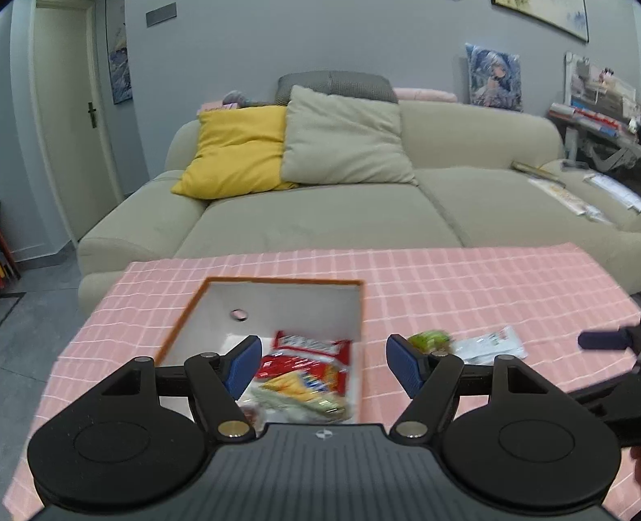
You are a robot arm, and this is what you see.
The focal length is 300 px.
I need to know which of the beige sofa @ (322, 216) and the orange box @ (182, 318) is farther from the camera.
The farther one is the beige sofa.
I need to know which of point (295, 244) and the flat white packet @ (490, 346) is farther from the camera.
The farther one is point (295, 244).
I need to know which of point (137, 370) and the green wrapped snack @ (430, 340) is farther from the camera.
The farther one is the green wrapped snack @ (430, 340).
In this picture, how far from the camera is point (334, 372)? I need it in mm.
371 mm from the camera.
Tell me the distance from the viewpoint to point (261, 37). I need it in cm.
Roughly 109.1 cm.
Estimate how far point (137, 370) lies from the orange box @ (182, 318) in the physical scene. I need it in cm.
Roughly 27.5 cm in a straight line.
